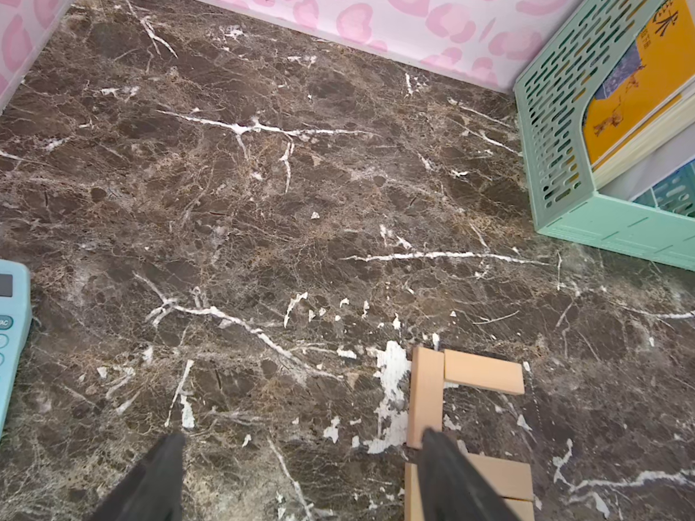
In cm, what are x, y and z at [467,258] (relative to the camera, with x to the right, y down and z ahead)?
(14.1, -0.3, 47.1)

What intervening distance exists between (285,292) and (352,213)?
4.90 inches

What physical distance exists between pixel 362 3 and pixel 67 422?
1.921ft

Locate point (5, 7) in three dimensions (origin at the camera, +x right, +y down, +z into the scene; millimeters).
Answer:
(-386, -268, 361)

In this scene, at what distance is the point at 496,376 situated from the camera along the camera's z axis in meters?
0.41

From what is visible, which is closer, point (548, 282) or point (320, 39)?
point (548, 282)

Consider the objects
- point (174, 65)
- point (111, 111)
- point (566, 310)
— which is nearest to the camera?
point (111, 111)

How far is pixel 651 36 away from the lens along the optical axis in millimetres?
407

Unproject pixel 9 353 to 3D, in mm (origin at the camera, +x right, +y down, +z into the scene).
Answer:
(-275, 71, 272)

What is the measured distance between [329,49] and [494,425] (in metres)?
0.49

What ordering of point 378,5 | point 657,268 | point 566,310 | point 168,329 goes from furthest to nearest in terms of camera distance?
point 657,268 → point 378,5 → point 566,310 → point 168,329

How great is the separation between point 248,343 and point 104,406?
131 mm

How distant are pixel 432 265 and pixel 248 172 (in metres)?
0.24

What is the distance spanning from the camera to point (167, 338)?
33.3 cm

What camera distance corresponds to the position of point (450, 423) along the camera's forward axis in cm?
39.2

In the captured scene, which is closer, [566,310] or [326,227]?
[326,227]

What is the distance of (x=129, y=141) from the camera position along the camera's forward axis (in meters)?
0.39

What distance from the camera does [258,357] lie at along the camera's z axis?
354mm

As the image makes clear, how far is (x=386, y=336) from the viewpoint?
40.3cm

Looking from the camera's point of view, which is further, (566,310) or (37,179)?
(566,310)

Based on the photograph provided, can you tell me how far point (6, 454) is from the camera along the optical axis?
0.27 m

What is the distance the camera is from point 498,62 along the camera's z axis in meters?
0.60

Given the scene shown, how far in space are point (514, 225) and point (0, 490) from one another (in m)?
0.58
